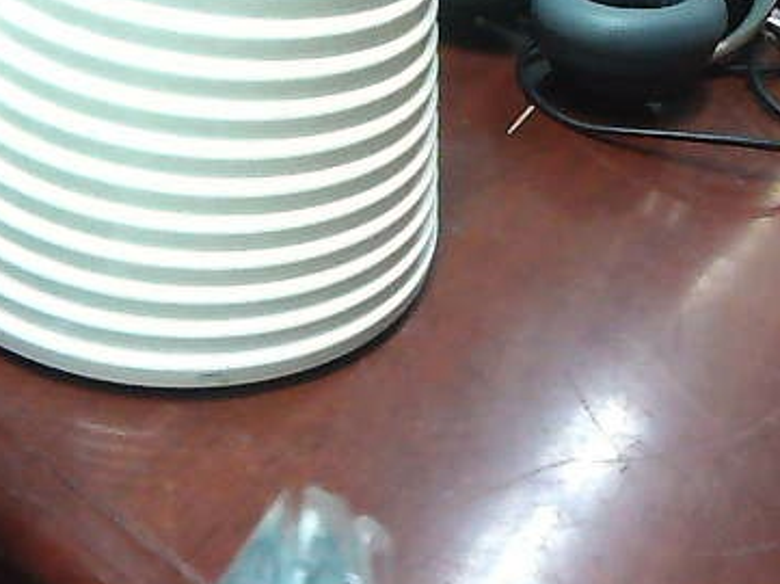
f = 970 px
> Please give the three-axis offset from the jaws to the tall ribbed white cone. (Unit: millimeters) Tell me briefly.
The fingertips need to go 38 mm to the left, 24 mm up and 122 mm forward.
